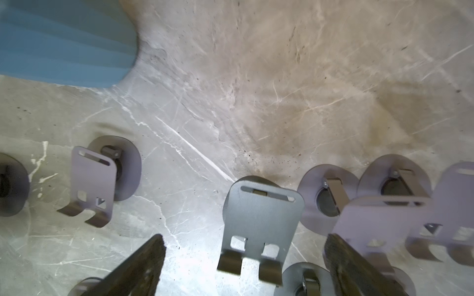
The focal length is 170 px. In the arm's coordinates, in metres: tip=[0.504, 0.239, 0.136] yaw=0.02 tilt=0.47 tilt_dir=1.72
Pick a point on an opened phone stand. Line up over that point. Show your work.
Opened phone stand: pixel (261, 220)
Going straight down, the gripper lands at: (246, 215)
Gap right in the picture ≈ 0.013 m
Gap up in the picture ≈ -0.003 m
Picture right, in the arm's axes = (cos(yaw), sin(yaw)) = (cos(0.02), sin(0.02)) = (1.000, 0.020)
Picture up, in the arm's axes = (-sin(yaw), cos(yaw)) = (-0.020, 1.000)
Move = gap right * picture right + gap up * picture up = 0.013 * (1.000, 0.020) + (-0.003) * (-0.020, 1.000) = (0.013, -0.003) m
New position = tip + move = (0.504, 0.239) + (0.013, -0.003) = (0.517, 0.236) m
Distance to move = sqrt(0.013^2 + (-0.003)^2) = 0.013 m
Lined up before the move (within 0.02 m)? 0.013 < 0.02, so yes
